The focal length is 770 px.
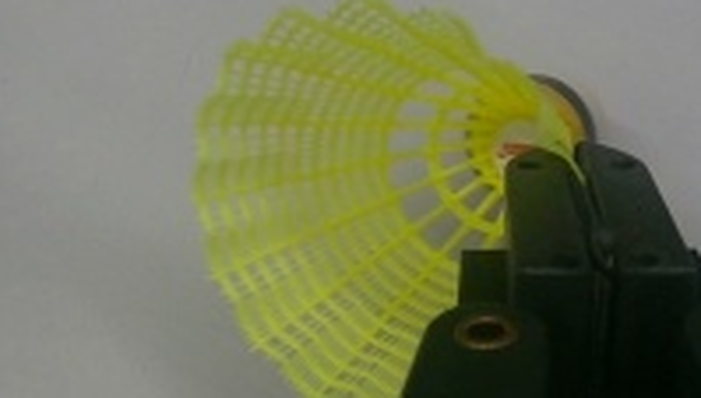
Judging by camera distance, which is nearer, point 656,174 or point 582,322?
point 582,322

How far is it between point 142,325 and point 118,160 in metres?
0.040

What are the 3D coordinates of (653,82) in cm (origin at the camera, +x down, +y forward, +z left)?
(-2.9, 18.2, -7.6)

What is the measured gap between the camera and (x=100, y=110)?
0.636 feet

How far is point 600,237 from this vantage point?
3.23 inches

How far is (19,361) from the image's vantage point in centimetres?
17.1

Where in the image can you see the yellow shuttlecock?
(346, 206)

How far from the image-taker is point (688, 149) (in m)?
0.174

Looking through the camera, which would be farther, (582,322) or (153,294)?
(153,294)

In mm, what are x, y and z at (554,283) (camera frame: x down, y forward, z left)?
(9, 77, -21)

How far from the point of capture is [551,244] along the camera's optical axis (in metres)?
0.082

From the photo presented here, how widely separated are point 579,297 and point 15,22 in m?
0.175

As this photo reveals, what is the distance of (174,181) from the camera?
18.5 centimetres

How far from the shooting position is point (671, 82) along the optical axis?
182mm

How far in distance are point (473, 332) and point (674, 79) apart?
137 millimetres

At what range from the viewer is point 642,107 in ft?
0.590

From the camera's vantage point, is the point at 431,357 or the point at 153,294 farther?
the point at 153,294

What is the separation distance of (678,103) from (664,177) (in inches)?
0.85
